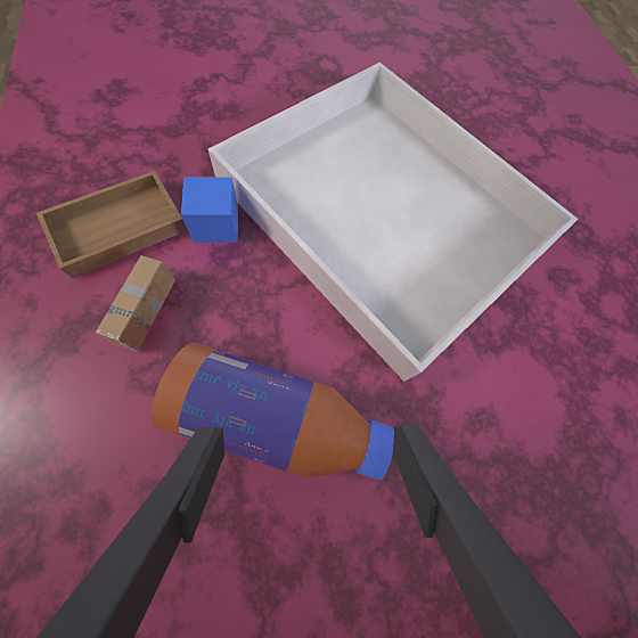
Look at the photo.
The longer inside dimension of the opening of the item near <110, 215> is 82 mm.
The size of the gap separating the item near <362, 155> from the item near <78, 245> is 42 mm.
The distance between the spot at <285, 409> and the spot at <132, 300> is 122 mm.
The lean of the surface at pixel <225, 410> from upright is 75°.
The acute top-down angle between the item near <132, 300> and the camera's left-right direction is 74°.
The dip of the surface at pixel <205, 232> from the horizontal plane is 90°.
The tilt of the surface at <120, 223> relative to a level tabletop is 0°.
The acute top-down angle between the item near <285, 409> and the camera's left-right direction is 17°.
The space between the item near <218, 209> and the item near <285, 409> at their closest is 92 mm.
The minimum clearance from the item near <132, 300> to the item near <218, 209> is 34 mm.
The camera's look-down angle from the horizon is 68°.
